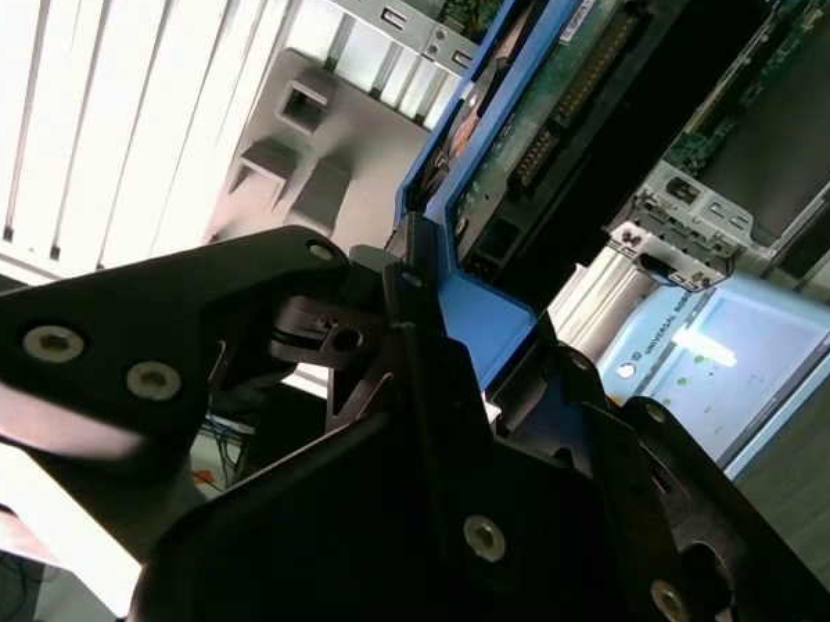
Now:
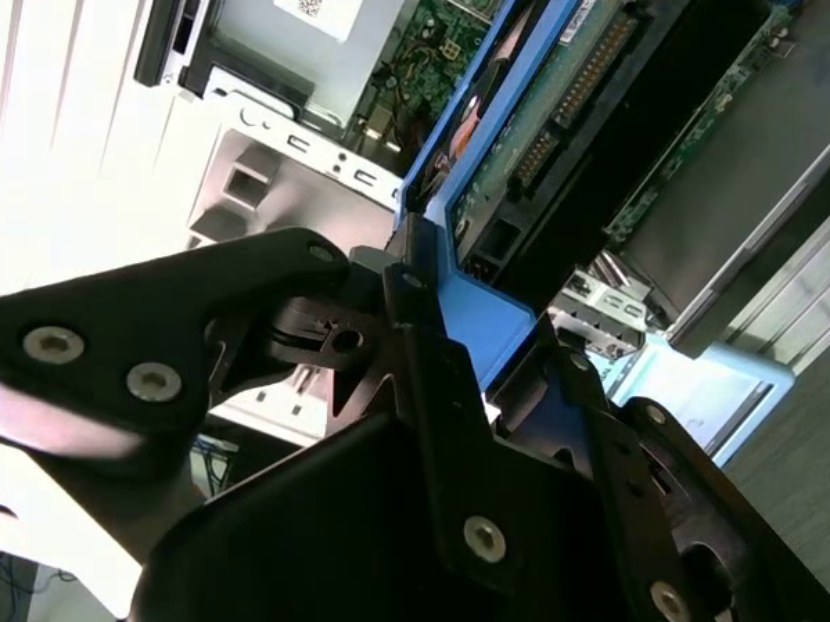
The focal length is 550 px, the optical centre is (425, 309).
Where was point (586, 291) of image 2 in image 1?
[692, 197]
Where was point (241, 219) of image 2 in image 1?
[292, 152]
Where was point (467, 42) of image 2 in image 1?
out of view
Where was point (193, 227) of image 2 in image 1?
[244, 155]
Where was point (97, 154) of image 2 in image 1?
[141, 80]
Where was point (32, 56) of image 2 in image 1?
out of view
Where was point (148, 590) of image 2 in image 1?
on the gripper
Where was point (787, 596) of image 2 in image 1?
on the gripper
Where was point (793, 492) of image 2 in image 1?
[812, 480]
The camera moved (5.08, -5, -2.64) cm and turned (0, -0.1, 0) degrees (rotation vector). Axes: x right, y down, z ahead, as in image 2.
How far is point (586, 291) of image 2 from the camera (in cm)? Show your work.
Same point in image 1: (692, 197)
Lens distortion: small
Without the rotation = (692, 197) rotated by (0, 0.1, 0) degrees = (693, 197)
Disparity in x = 693 - 586 = 107 px
Pixels from centre = 693 - 425 = 268 px
Depth = (focal length * move right - pixels from centre * move ahead) / disparity = (550 * 5.08 - 268 * (-2.64)) / 107 = (2794 - (-707.52)) / 107 = 3501.52 / 107 = 32.7 cm
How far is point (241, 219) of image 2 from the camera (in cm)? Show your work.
Same point in image 1: (292, 152)
Lens distortion: small
Without the rotation = (292, 152) rotated by (0, 0.1, 0) degrees = (293, 152)
Disparity in y = 152 - 219 = -67 px
Pixels from centre = 152 - 309 = -157 px
Depth = (focal length * move down - pixels from centre * move ahead) / disparity = (550 * (-5) - (-157) * (-2.64)) / (-67) = (-2750 - 414.48) / (-67) = -3164.48 / (-67) = 47.2 cm
